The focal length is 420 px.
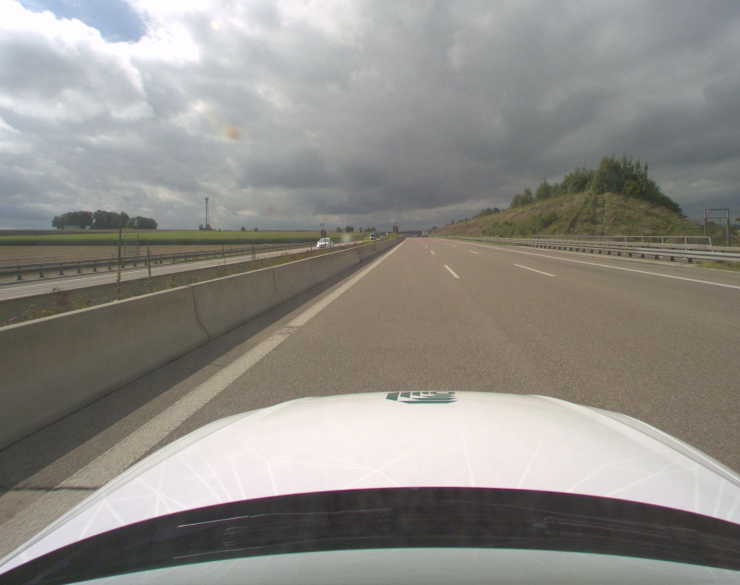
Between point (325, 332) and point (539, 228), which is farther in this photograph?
point (539, 228)

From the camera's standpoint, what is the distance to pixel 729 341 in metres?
5.44

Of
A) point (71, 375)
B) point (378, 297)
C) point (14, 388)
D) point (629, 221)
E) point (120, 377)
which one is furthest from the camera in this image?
point (629, 221)

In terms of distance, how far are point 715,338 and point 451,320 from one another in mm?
3923

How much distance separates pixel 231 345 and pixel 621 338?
552 cm

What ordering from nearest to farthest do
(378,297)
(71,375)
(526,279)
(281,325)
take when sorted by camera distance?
(71,375), (281,325), (378,297), (526,279)

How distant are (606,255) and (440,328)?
22515 mm

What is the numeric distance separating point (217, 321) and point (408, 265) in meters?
14.8

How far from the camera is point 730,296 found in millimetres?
9096

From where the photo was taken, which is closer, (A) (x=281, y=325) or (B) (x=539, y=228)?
(A) (x=281, y=325)

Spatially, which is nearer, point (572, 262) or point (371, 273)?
point (371, 273)

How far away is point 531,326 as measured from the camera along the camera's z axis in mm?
6777

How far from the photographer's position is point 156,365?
5.33 meters

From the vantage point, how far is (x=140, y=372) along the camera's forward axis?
508 cm

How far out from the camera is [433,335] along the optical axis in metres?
6.52

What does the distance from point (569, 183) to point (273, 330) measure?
256 ft

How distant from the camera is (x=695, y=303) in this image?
8466mm

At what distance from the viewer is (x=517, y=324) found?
704cm

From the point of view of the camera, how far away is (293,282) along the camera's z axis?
11.4 meters

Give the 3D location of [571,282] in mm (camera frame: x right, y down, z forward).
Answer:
(6262, -286, 12503)

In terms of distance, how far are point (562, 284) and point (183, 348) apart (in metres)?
10.2

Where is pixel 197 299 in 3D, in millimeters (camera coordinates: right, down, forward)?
(-2513, 52, 6643)

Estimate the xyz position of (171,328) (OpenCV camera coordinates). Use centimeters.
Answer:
(-254, 41, 591)
